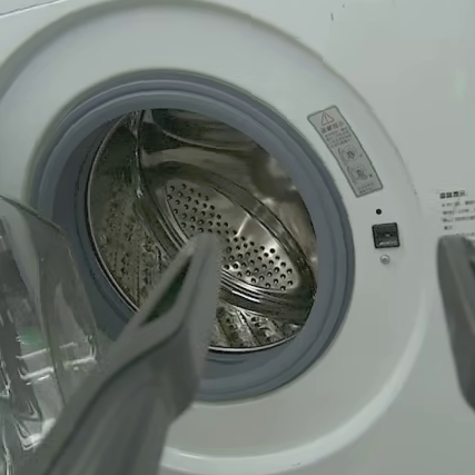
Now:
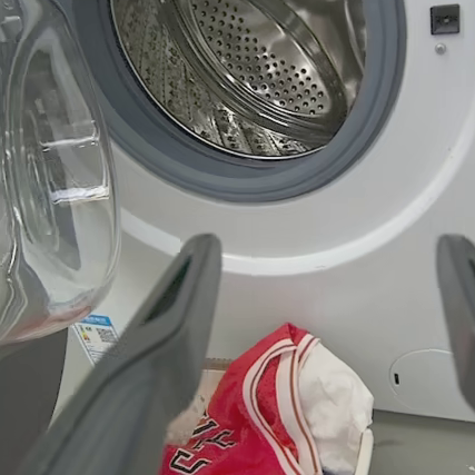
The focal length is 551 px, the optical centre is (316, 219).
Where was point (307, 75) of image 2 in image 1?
[276, 254]
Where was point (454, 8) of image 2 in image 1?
[392, 225]
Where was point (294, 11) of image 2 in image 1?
[260, 200]
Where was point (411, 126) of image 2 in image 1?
[366, 326]
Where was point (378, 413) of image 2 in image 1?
out of view
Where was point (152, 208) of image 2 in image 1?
hidden
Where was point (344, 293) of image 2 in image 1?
out of view
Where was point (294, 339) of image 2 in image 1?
out of view
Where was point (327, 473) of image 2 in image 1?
out of view
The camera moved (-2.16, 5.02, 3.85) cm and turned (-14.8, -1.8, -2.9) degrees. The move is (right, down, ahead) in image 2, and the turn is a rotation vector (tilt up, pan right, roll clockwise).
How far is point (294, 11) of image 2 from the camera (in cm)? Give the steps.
In image 1: (260, 200)
Lens distortion: small
Corrected for the turn = (260, 200) rotated by (14.8, 1.8, 2.9) degrees = (280, 51)
Disparity in y = 51 - 11 = 40 px
Pixels from centre = 51 - 219 = -168 px
Depth = (focal length * move down - pixels from centre * move ahead) / disparity = (551 * 5.02 - (-168) * 3.85) / 40 = (2766.02 - (-646.8)) / 40 = 3412.82 / 40 = 85.3 cm
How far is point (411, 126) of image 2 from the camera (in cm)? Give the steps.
In image 1: (366, 326)
Lens distortion: small
Corrected for the turn = (366, 326) rotated by (14.8, 1.8, 2.9) degrees = (381, 185)
Disparity in y = 185 - 126 = 59 px
Pixels from centre = 185 - 219 = -34 px
Depth = (focal length * move down - pixels from centre * move ahead) / disparity = (551 * 5.02 - (-34) * 3.85) / 59 = (2766.02 - (-130.9)) / 59 = 2896.92 / 59 = 49.1 cm
